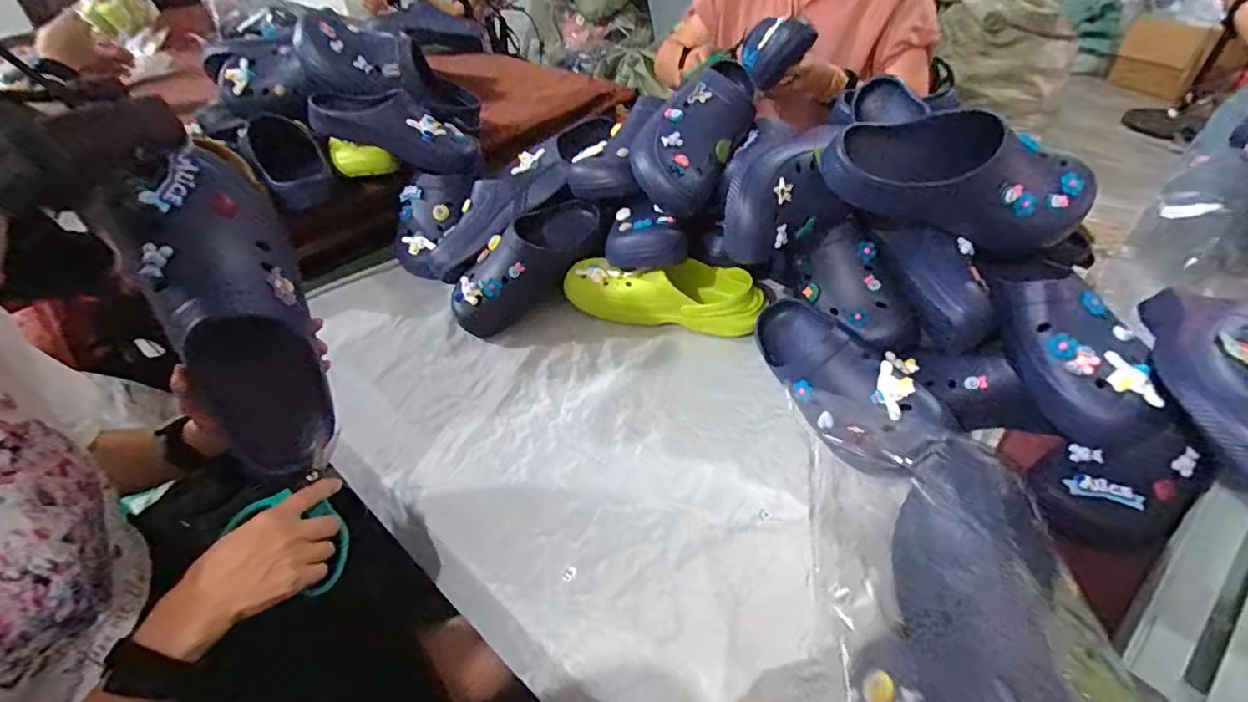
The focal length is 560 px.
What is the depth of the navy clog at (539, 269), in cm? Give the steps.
Opposite edges: (458, 323), (593, 204)
Actual size ≈ 26.0 cm
Apparent size = √((593 - 458)² + (323 - 204)²) = 180 px
Distance = focal length × actual size / apparent size = 560 × 26.0 / 180 = 80.9 cm
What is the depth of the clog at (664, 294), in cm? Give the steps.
Opposite edges: (565, 277), (765, 306)
Actual size ≈ 29.1 cm
Apparent size = √((765 - 565)² + (306 - 277)²) = 202 px
Distance = focal length × actual size / apparent size = 560 × 29.1 / 202 = 80.7 cm
